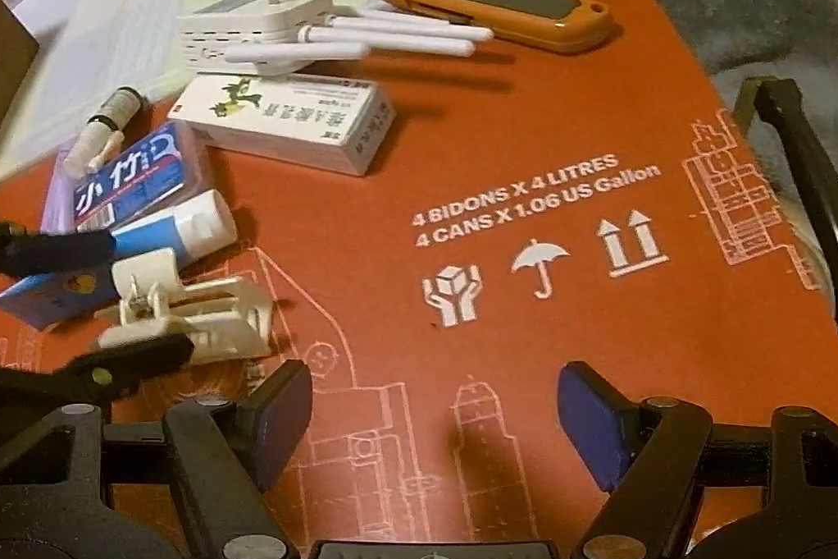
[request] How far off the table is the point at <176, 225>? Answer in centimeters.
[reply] About 2.7 centimeters
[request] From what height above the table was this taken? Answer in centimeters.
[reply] About 22.2 centimeters
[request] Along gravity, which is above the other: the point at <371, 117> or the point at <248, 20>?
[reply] The point at <248, 20>
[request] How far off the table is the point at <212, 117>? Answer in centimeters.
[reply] About 2.3 centimeters
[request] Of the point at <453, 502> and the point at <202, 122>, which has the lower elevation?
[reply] The point at <453, 502>
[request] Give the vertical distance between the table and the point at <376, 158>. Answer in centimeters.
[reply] About 0.0 centimeters
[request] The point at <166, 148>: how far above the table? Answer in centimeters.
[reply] About 2.8 centimeters
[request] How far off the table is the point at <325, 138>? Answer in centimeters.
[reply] About 2.5 centimeters
